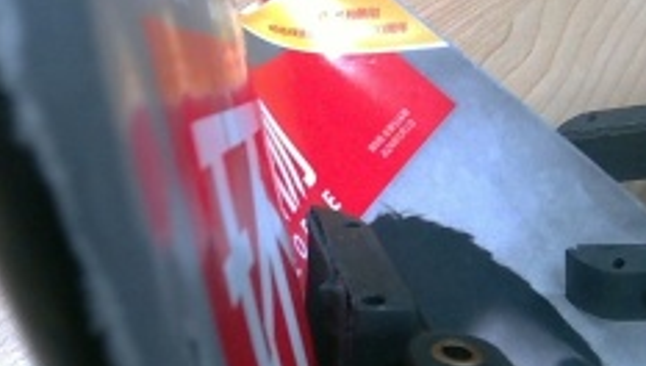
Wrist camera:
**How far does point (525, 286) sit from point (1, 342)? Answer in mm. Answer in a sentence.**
As the crow flies, point (1, 342) to point (525, 286) is 135 mm.

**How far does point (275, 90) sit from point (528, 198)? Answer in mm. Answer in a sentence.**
As the crow flies, point (528, 198) to point (275, 90) is 80 mm.

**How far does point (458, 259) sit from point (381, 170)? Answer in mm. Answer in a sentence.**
As the crow flies, point (381, 170) to point (458, 259) is 32 mm.

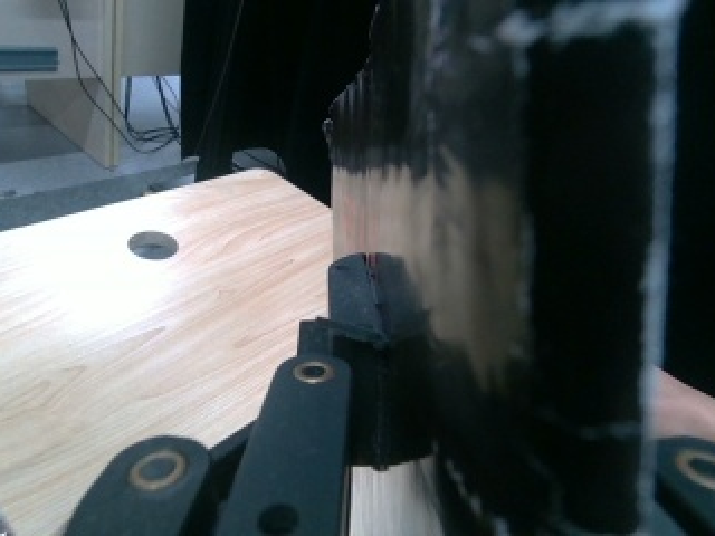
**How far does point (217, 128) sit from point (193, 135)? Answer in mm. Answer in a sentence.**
As the crow flies, point (193, 135) to point (217, 128) is 97 mm.

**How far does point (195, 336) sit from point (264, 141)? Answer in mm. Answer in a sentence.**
As the crow flies, point (264, 141) to point (195, 336) is 1464 mm.

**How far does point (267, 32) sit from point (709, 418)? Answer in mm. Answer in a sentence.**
As the crow flies, point (709, 418) to point (267, 32) is 1490 mm.

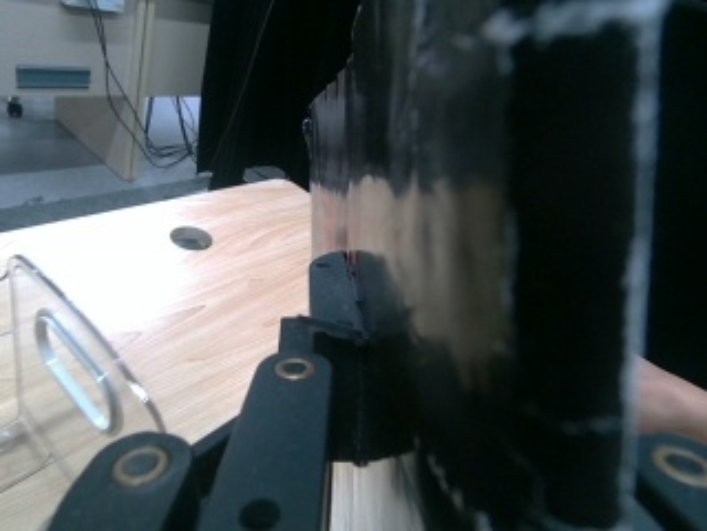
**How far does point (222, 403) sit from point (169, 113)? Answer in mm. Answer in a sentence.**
As the crow flies, point (169, 113) to point (222, 403) is 1767 mm.

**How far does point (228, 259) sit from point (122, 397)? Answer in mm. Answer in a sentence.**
As the crow flies, point (122, 397) to point (228, 259) is 351 mm.

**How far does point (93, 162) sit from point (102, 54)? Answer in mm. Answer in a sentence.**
As the crow flies, point (102, 54) to point (93, 162) is 482 mm.

